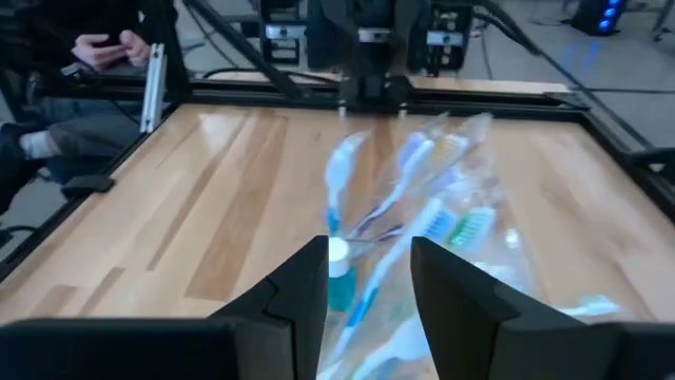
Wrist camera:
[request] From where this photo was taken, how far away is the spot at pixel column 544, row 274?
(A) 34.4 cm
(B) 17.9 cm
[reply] (A) 34.4 cm
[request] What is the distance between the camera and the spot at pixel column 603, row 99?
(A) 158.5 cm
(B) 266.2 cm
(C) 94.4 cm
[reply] (B) 266.2 cm
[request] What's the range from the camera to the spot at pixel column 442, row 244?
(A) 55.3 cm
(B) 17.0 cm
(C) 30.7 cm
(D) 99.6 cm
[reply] (B) 17.0 cm
